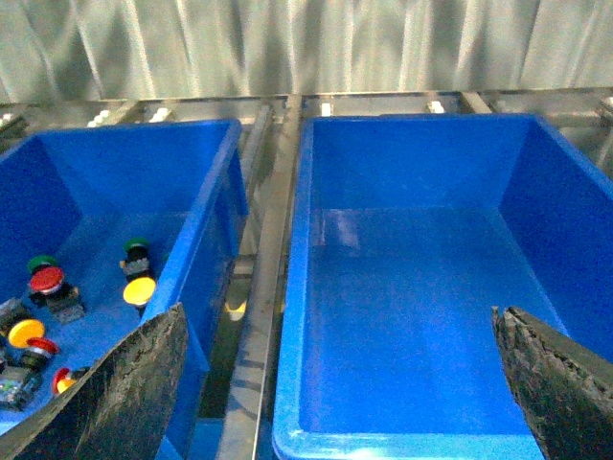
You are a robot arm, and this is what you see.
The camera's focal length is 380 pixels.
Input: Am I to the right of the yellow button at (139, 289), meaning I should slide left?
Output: yes
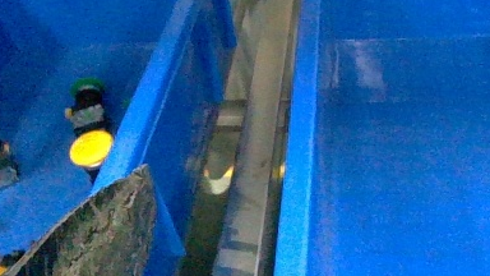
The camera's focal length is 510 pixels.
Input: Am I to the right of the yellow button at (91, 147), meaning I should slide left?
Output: yes
